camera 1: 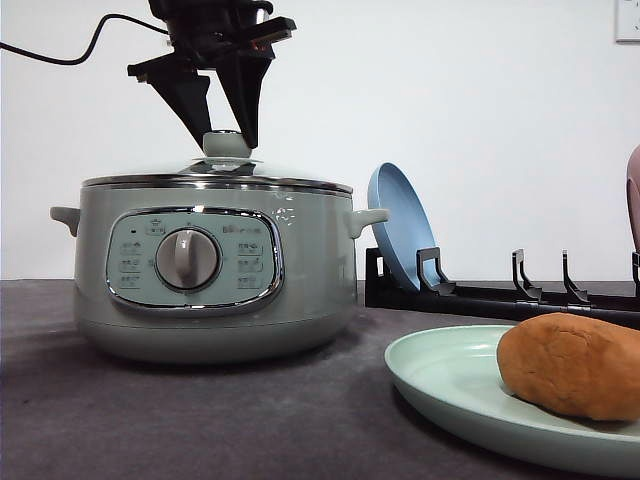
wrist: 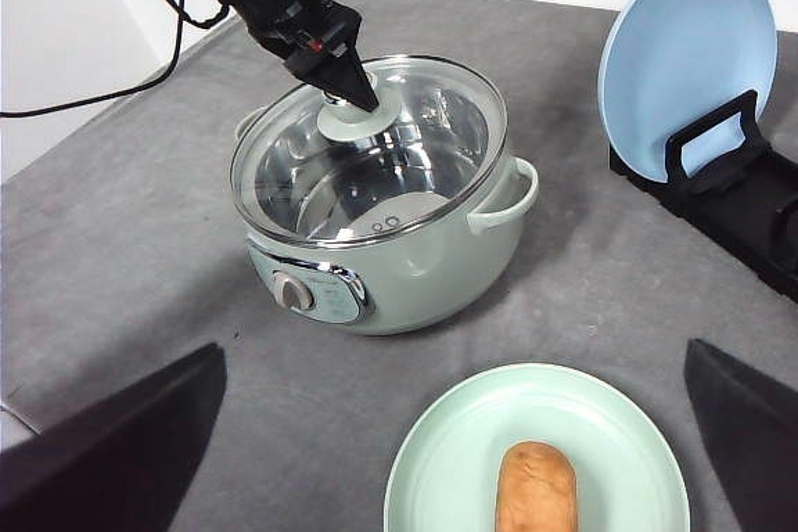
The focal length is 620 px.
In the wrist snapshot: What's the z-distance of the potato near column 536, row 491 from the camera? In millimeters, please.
398 millimeters
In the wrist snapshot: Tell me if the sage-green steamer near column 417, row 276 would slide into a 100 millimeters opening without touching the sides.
no
